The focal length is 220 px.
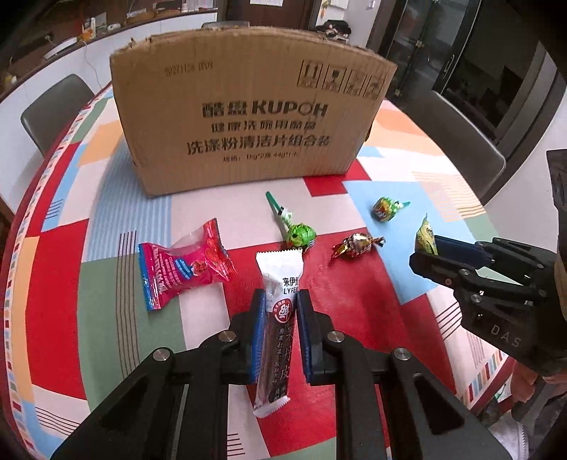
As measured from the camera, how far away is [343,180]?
248 millimetres

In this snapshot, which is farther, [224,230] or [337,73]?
[224,230]

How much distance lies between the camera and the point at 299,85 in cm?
13.4

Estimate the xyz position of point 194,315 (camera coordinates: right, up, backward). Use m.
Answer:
(-0.065, -0.056, -0.148)

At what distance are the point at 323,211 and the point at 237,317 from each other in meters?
0.155

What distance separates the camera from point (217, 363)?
61mm

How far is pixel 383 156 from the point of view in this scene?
0.300 meters

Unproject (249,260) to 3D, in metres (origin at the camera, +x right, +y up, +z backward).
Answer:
(-0.026, -0.016, -0.179)

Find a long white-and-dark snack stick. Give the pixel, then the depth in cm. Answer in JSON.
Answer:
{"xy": [278, 318], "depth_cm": 10.4}

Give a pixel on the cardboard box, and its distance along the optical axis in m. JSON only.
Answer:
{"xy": [248, 113], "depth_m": 0.147}

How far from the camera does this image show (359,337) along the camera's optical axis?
158mm

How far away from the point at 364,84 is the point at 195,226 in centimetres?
19.6

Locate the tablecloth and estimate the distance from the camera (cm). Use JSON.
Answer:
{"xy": [407, 198], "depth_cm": 25.7}

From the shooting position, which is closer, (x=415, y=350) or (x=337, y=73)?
(x=337, y=73)

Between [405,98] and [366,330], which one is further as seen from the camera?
[405,98]

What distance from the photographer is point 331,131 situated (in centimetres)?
18.4

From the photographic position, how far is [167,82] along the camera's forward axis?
0.334ft

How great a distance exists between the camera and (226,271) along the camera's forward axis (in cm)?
15.2

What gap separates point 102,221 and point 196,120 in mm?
146

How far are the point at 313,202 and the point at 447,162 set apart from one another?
386 mm
